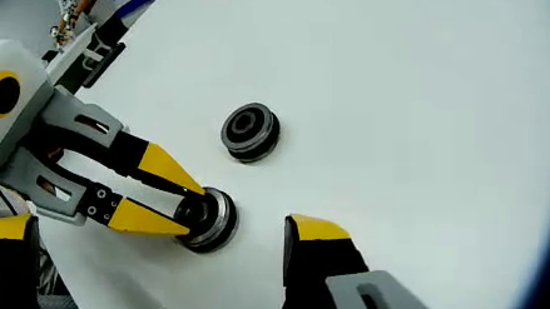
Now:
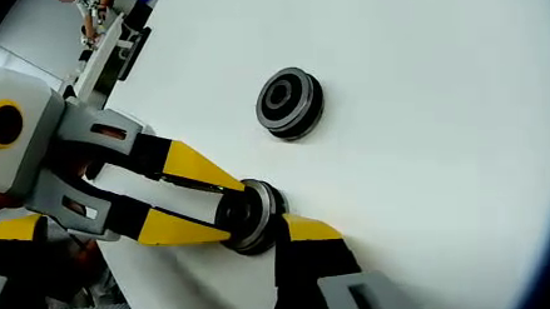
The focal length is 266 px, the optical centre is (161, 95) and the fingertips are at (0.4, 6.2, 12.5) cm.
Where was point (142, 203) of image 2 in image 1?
[114, 192]
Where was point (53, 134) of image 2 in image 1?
[37, 116]
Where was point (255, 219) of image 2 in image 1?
[210, 221]
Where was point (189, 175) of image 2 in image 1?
[161, 174]
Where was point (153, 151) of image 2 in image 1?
[130, 149]
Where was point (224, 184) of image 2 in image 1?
[189, 187]
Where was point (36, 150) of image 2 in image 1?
[22, 127]
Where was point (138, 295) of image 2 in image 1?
[80, 284]
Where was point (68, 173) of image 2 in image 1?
[48, 154]
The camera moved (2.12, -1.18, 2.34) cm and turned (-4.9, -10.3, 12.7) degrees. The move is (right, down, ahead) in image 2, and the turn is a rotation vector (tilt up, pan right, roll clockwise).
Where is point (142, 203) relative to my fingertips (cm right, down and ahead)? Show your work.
In image 1: (114, 192)
Lens distortion: small
With the camera's turn undone = (114, 192) rotated by (4.9, 10.3, -12.7) degrees = (182, 169)
Disparity in x = 182 - 142 = 40 px
Pixels from centre = 182 - 161 = 21 px
Depth = (focal length * move right - pixels from centre * move ahead) / disparity = (266 * 2.12 - 21 * 2.34) / 40 = (563.92 - 49.14) / 40 = 514.78 / 40 = 12.9 cm
Right of the camera ≈ -1.0 cm
Down from the camera ≈ 5.6 cm
Offset = (right, down, depth) - fingertips = (-1.0, 5.6, 12.9) - (0.4, 6.2, 12.5) = (-1.4, -0.6, 0.4) cm
Between the fingers? yes
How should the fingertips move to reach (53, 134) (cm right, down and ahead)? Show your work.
In image 1: (37, 116)
Lens distortion: small
With the camera's turn undone = (37, 116) rotated by (4.9, 10.3, -12.7) degrees = (96, 113)
Disparity in x = 96 - 53 = 43 px
Pixels from centre = 96 - 161 = -65 px
Depth = (focal length * move right - pixels from centre * move ahead) / disparity = (266 * 2.12 - (-65) * 2.34) / 43 = (563.92 - (-152.1)) / 43 = 716.02 / 43 = 16.7 cm
Right of the camera ≈ -7.3 cm
Down from the camera ≈ 2.6 cm
Offset = (right, down, depth) - fingertips = (-7.3, 2.6, 16.7) - (0.4, 6.2, 12.5) = (-7.7, -3.6, 4.2) cm
Between the fingers? no
